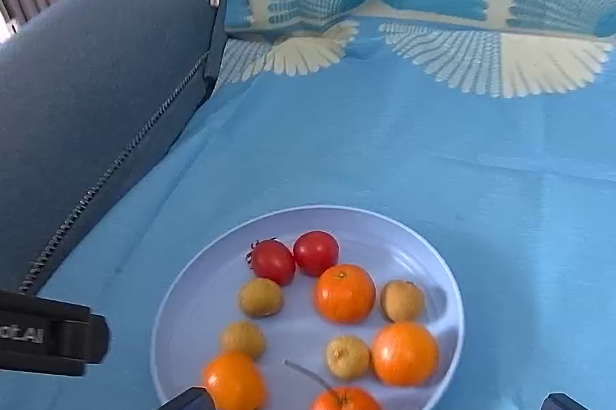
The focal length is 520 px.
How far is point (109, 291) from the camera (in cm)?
36.0
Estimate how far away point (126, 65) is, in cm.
42.9
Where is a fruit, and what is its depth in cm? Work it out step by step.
Pixel: (344, 293)
Endpoints: (311, 294), (376, 294)
Span in the image = 376 − 311 = 65 px
True span ≈ 4.1 cm
Depth = focal length × true span ÷ span in the image = 520 × 4.1 ÷ 65 = 32.8 cm
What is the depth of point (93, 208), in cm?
40.8
